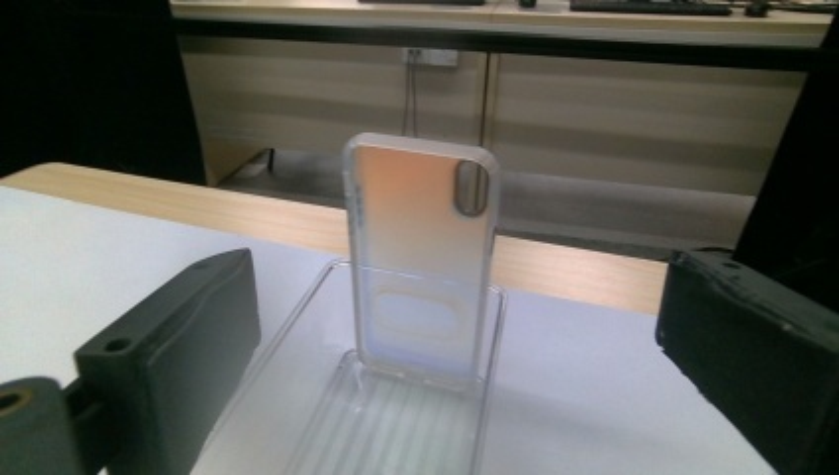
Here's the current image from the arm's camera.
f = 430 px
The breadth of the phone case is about 7.2 cm.
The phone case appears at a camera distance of 19.8 cm.
